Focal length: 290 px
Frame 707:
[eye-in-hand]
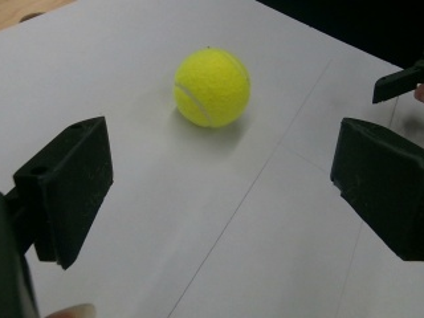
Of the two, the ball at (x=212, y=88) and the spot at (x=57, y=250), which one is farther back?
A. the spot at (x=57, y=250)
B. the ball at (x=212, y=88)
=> B. the ball at (x=212, y=88)
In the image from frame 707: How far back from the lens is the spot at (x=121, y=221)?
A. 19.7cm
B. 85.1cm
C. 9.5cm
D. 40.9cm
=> A. 19.7cm
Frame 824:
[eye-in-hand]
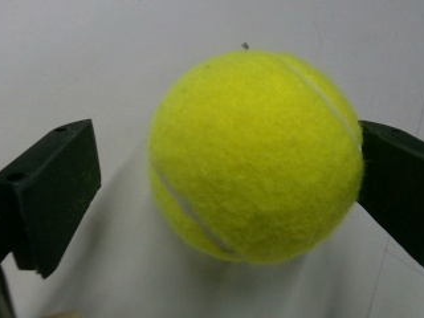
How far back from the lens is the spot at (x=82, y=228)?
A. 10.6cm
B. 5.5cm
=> A. 10.6cm
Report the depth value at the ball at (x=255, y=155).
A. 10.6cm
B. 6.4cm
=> B. 6.4cm
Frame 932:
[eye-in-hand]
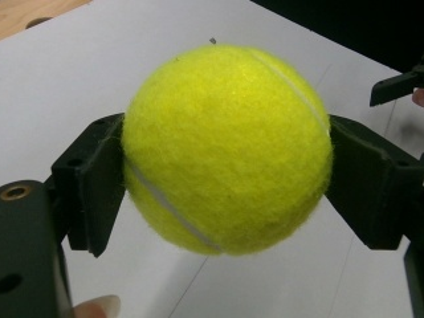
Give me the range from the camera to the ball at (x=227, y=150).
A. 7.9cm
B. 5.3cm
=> A. 7.9cm
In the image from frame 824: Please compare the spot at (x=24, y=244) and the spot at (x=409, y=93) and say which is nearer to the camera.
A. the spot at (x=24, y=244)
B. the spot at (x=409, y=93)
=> A. the spot at (x=24, y=244)
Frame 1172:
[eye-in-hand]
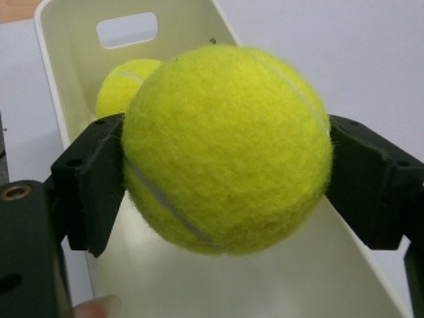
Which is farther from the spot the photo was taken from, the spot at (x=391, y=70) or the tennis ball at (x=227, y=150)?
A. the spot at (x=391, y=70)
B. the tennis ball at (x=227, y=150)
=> A. the spot at (x=391, y=70)
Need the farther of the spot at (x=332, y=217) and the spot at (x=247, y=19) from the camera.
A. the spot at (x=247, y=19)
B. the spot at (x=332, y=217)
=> A. the spot at (x=247, y=19)
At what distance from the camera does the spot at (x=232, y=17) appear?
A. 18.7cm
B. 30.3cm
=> B. 30.3cm
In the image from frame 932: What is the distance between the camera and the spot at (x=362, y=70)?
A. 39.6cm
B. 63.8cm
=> A. 39.6cm
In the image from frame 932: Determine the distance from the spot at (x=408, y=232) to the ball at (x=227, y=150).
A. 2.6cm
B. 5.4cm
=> B. 5.4cm
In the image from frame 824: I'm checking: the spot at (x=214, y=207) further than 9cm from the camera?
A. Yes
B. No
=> B. No
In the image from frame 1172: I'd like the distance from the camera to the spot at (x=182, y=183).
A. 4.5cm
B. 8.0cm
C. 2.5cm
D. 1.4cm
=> B. 8.0cm
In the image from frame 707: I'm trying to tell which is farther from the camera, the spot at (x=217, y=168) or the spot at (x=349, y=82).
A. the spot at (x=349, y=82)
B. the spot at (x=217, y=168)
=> A. the spot at (x=349, y=82)
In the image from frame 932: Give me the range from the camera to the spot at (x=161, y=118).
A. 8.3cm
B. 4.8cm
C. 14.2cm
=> A. 8.3cm
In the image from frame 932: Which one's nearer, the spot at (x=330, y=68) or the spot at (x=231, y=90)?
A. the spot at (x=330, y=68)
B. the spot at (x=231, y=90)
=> B. the spot at (x=231, y=90)
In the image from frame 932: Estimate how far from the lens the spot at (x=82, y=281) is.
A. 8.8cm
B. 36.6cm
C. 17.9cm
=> C. 17.9cm
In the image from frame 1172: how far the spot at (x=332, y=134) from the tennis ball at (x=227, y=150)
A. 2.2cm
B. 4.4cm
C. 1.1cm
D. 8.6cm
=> B. 4.4cm
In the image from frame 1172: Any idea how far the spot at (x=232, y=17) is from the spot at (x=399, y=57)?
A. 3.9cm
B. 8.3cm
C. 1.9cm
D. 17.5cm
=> D. 17.5cm
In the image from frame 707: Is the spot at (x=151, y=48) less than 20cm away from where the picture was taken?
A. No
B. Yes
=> A. No
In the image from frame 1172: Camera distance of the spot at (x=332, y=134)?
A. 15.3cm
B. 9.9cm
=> B. 9.9cm
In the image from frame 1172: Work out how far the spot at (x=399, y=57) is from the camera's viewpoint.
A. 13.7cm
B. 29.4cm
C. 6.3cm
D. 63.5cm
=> B. 29.4cm
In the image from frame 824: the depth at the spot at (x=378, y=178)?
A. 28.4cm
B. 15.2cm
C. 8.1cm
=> C. 8.1cm
